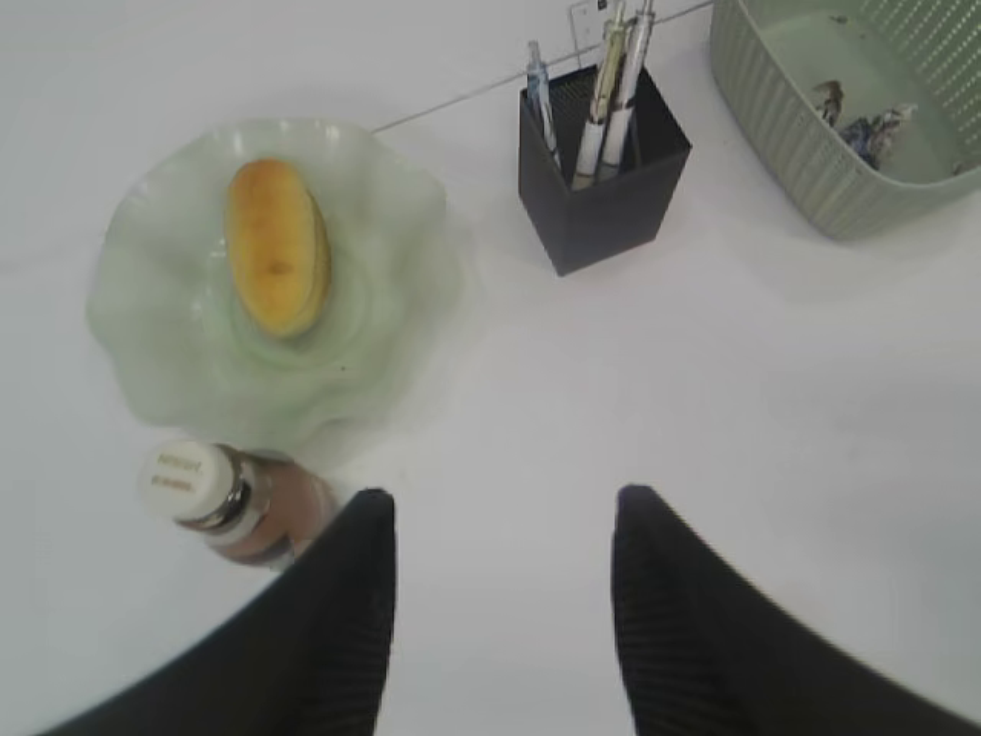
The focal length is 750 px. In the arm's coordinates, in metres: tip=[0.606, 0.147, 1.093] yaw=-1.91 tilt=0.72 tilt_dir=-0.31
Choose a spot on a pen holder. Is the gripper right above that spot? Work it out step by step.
Pen holder: at (607, 218)
Going straight down, the gripper lands at: (510, 597)
Gap right in the picture ≈ 0.056 m
Gap up in the picture ≈ 0.210 m
Picture right, in the arm's axes = (cos(yaw), sin(yaw)) = (cos(-1.91), sin(-1.91)) = (-0.333, -0.943)
Picture up, in the arm's axes = (-sin(yaw), cos(yaw)) = (0.943, -0.333)
Move = gap right × picture right + gap up × picture up = 0.056 × (-0.333, -0.943) + 0.210 × (0.943, -0.333) = (0.179, -0.123) m
Target = tip + move = (0.606, 0.147) + (0.179, -0.123) = (0.785, 0.024) m
Distance to move = √(0.179² + (-0.123)²) = 0.217 m
Lined up (within 0.02 m)? 0.217 ≥ 0.02, so no
